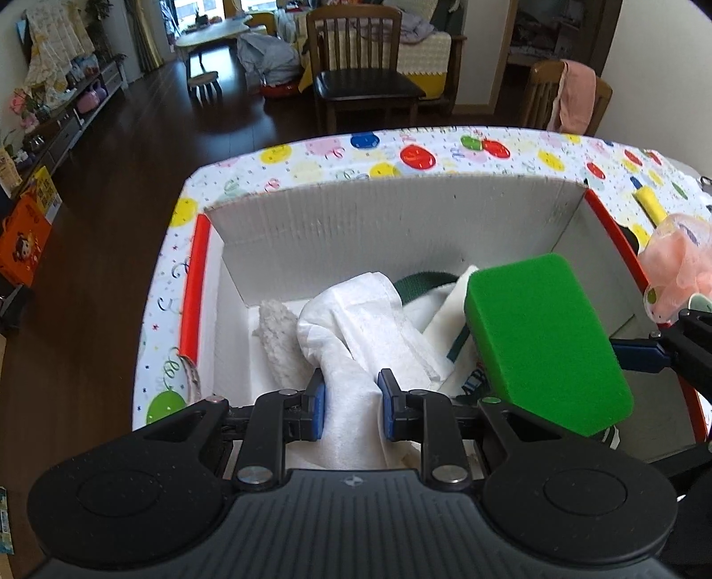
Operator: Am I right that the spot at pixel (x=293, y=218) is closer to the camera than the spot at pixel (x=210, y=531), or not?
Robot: No.
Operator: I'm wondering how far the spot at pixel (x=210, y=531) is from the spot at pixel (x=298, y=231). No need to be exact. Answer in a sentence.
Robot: In the real scene, the spot at pixel (x=298, y=231) and the spot at pixel (x=210, y=531) are separated by 18cm, point to point.
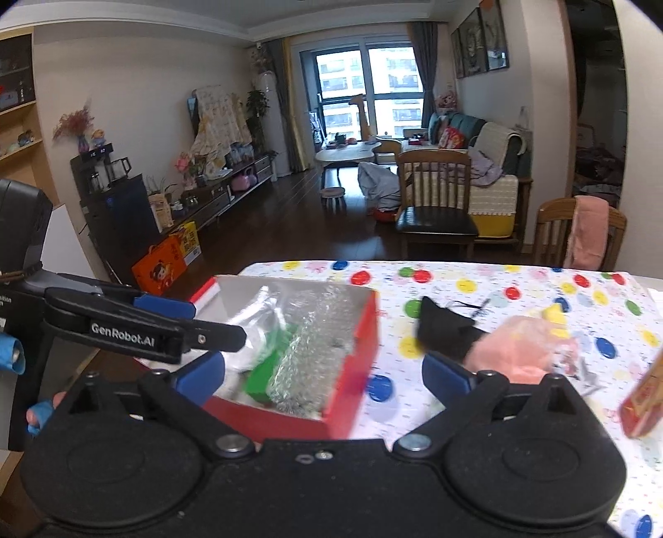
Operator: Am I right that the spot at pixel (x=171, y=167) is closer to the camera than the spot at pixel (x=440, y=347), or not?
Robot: No.
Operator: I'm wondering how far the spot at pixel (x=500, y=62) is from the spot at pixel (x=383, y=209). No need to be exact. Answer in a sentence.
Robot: In the real scene, the spot at pixel (x=383, y=209) and the spot at pixel (x=500, y=62) are separated by 164cm, point to point.
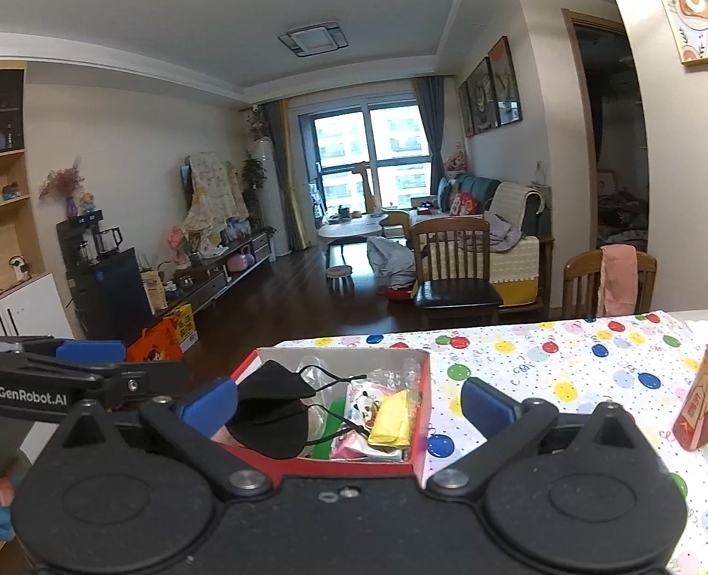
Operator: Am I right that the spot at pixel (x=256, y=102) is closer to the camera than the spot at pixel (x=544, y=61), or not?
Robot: No.
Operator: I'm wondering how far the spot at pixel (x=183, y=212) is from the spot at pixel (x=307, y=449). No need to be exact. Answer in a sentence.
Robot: In the real scene, the spot at pixel (x=307, y=449) and the spot at pixel (x=183, y=212) are separated by 334cm, point to point.
